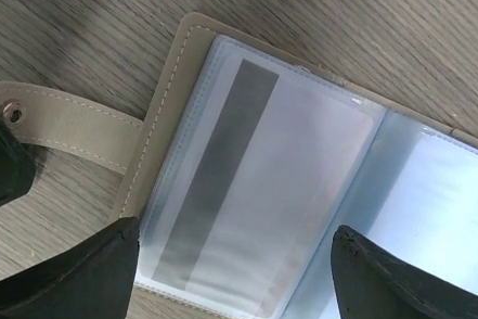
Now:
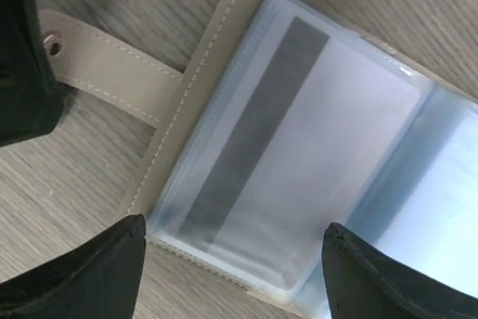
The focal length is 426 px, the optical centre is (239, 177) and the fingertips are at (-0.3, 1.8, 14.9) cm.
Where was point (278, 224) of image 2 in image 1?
[251, 257]
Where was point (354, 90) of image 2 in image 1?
[310, 122]
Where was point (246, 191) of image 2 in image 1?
[216, 227]
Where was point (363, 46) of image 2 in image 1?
[312, 80]
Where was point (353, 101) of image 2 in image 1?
[310, 133]
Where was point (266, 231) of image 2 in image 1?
[239, 264]
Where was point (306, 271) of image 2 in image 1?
[283, 298]
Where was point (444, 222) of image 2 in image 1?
[412, 242]
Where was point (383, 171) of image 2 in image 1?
[348, 196]
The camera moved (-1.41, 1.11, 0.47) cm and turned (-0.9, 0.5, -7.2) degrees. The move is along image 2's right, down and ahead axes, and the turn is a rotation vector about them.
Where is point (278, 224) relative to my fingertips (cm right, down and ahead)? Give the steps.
Match in image 1: (251, 257)
Lens distortion: small
Without the rotation = (251, 257) rotated by (0.9, -0.5, 7.2) degrees = (238, 251)
Disparity in x = 238 − 278 = -40 px
Pixels from centre = 238 − 239 = -1 px
Depth = (focal length × move right − pixels from centre × move ahead) ÷ disparity = (426 × (-1.41) − (-1) × 0.47) ÷ (-40) = (-600.66 − (-0.47)) ÷ (-40) = -600.19 ÷ (-40) = 15.0 cm
Right of the camera = (x − centre x) × depth ÷ focal length = (278 − 239) × 15.0 ÷ 426 = 1.4 cm
Down from the camera = (y − centre y) × depth ÷ focal length = (224 − 177) × 15.0 ÷ 426 = 1.7 cm
Offset = (right, down, depth) − fingertips = (1.4, 1.7, 15.0) − (-0.3, 1.8, 14.9) = (1.7, -0.1, 0.1) cm
Between the fingers? yes
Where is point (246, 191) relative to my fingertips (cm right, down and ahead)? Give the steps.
Match in image 1: (216, 227)
Lens distortion: small
Without the rotation = (216, 227) rotated by (0.9, -0.5, 7.2) degrees = (207, 217)
Disparity in x = 207 − 246 = -39 px
Pixels from centre = 207 − 239 = -32 px
Depth = (focal length × move right − pixels from centre × move ahead) ÷ disparity = (426 × (-1.41) − (-32) × 0.47) ÷ (-39) = (-600.66 − (-15.04)) ÷ (-39) = -585.62 ÷ (-39) = 15.0 cm
Right of the camera = (x − centre x) × depth ÷ focal length = (246 − 239) × 15.0 ÷ 426 = 0.2 cm
Down from the camera = (y − centre y) × depth ÷ focal length = (191 − 177) × 15.0 ÷ 426 = 0.5 cm
Offset = (right, down, depth) − fingertips = (0.2, 0.5, 15.0) − (-0.3, 1.8, 14.9) = (0.5, -1.3, 0.1) cm
Between the fingers? maybe
